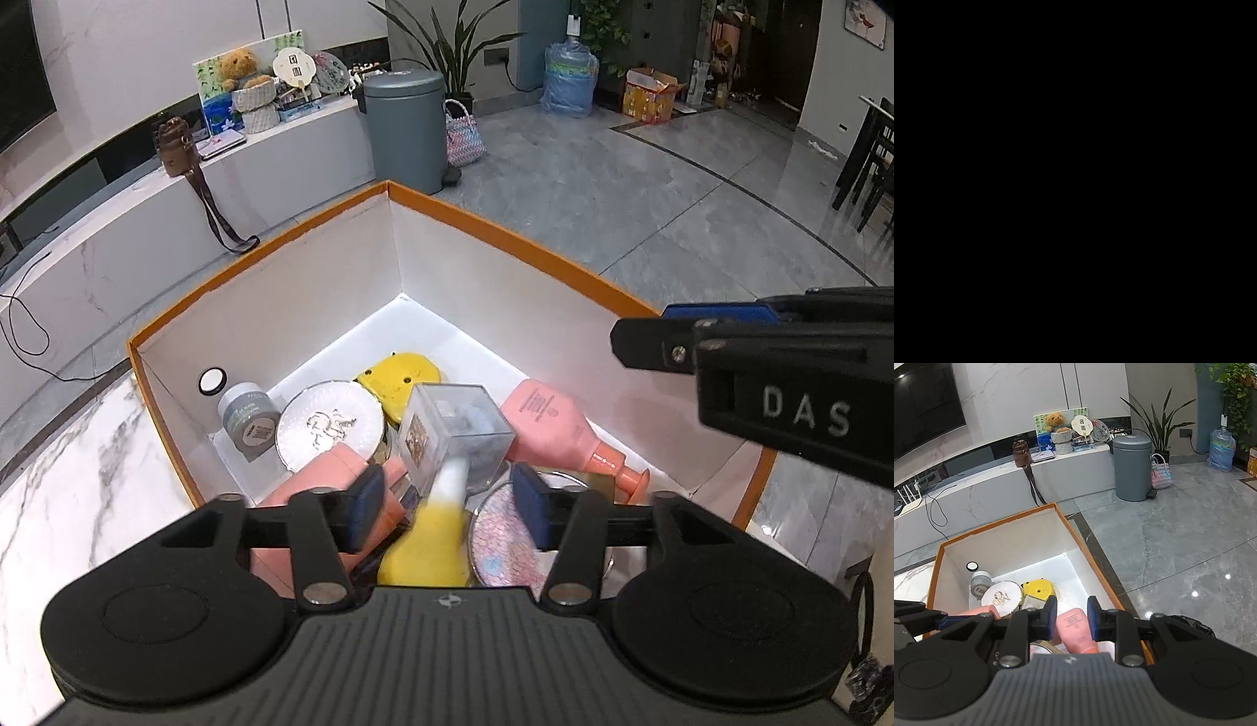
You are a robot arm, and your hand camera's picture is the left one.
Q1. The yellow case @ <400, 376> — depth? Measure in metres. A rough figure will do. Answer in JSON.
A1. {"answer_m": 0.29}

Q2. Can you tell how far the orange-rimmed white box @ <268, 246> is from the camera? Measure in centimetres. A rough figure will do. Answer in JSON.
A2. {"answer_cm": 24}

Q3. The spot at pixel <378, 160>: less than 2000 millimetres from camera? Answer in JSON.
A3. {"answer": true}

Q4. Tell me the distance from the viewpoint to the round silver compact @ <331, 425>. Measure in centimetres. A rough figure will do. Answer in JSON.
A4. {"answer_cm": 26}

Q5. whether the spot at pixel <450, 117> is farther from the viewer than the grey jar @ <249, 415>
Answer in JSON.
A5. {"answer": true}

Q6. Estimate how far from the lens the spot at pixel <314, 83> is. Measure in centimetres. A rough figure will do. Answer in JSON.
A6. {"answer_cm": 111}

